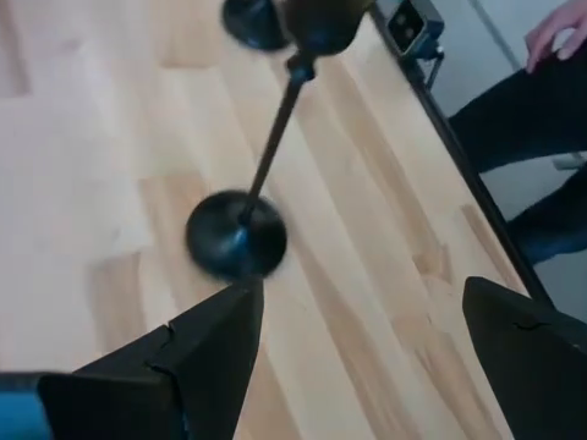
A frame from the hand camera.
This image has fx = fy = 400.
The distance between the camera and the point at column 248, row 348 comes out to 9 centimeters.
Of the point at column 126, row 174 and the point at column 487, row 27, the lower depth value goes to the point at column 126, row 174.
From where the picture was taken, the point at column 49, row 197 is about 25 centimeters away.
